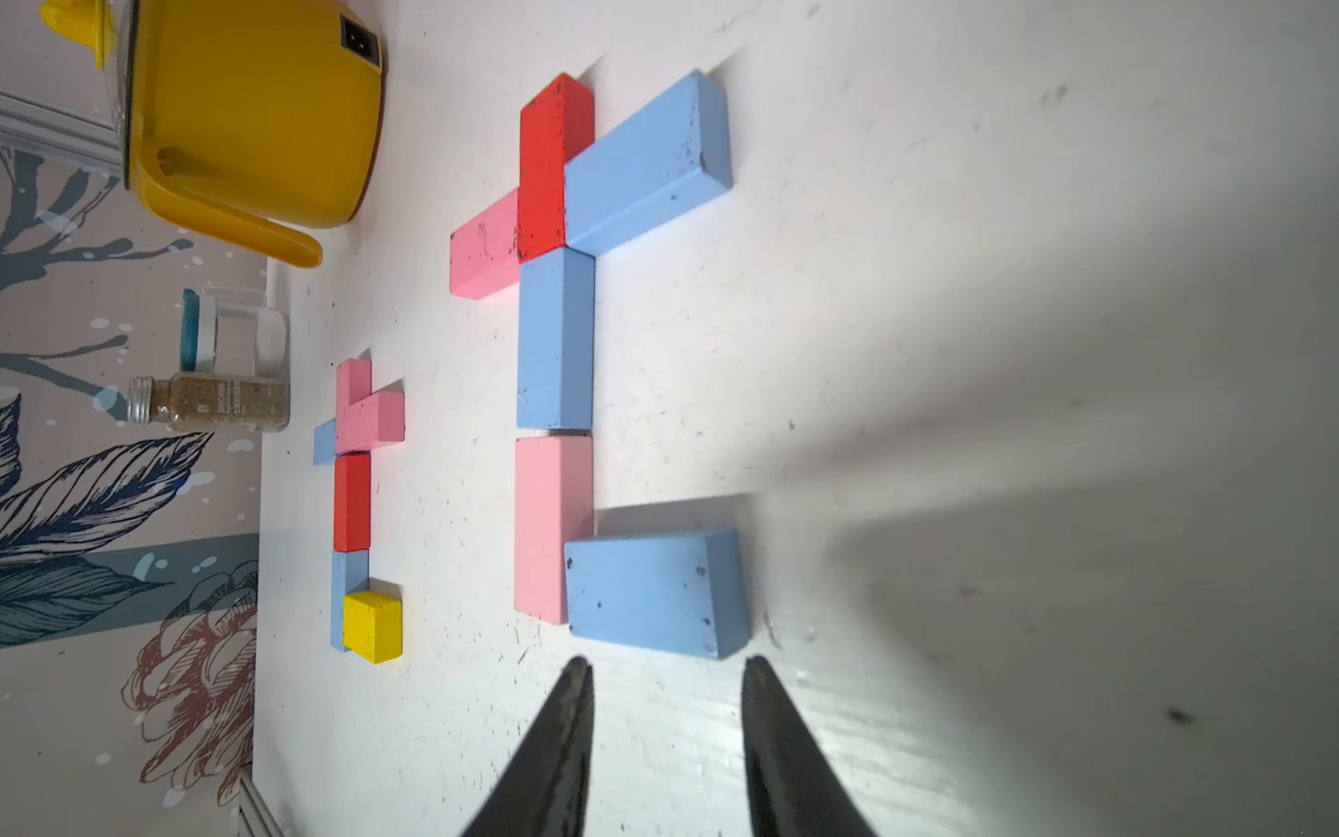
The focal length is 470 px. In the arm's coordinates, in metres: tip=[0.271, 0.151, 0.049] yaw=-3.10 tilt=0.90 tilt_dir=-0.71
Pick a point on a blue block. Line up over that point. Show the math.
Blue block: at (652, 591)
Where the gripper would land: (768, 633)
Offset right in the image ≈ -0.028 m
Offset up in the image ≈ 0.008 m
Image right, in the arm's axes = (cos(yaw), sin(yaw)) = (cos(-3.10), sin(-3.10)) = (-0.999, -0.042)
Image up, in the arm's axes = (-sin(yaw), cos(yaw)) = (0.042, -0.999)
Move = offset right * image right + offset up * image up = -0.028 * (-0.999, -0.042) + 0.008 * (0.042, -0.999) = (0.028, -0.007) m
Goal = tip + move = (0.271, 0.151) + (0.028, -0.007) = (0.299, 0.144) m
Length of the move = sqrt(0.028^2 + (-0.007)^2) = 0.029 m
Lined up to begin with (within 0.02 m)? 0.029 >= 0.02, so no
